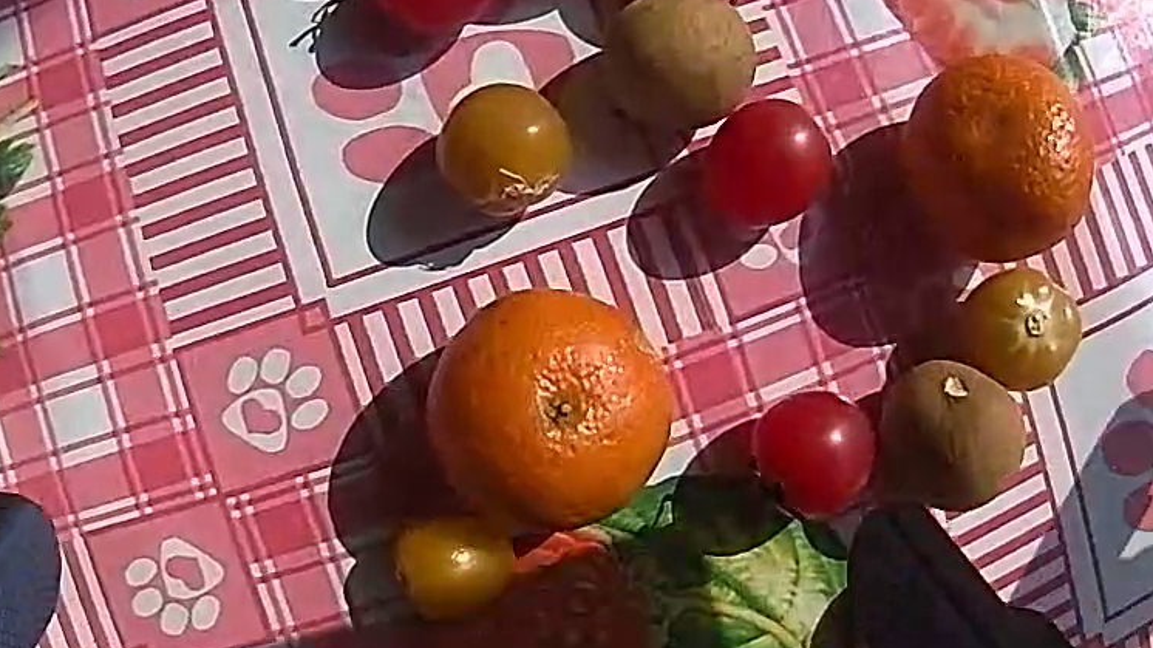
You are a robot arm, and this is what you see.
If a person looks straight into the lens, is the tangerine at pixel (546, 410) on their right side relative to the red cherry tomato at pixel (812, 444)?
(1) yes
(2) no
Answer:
(1) yes
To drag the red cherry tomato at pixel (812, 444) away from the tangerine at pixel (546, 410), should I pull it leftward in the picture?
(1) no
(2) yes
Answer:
(1) no
